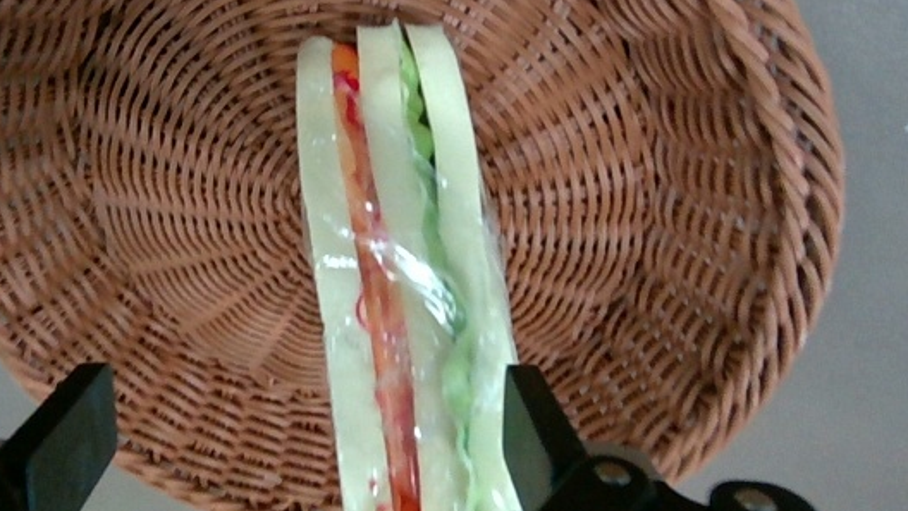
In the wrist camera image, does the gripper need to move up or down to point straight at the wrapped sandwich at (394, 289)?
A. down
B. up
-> B
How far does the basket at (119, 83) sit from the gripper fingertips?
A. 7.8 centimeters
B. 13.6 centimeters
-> B
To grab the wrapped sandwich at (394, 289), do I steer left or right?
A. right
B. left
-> A
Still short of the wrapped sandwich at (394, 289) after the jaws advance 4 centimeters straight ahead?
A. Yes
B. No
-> B
